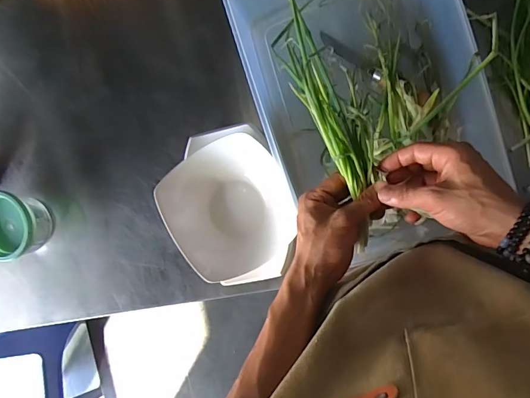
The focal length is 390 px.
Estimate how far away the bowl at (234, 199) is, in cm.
54.5
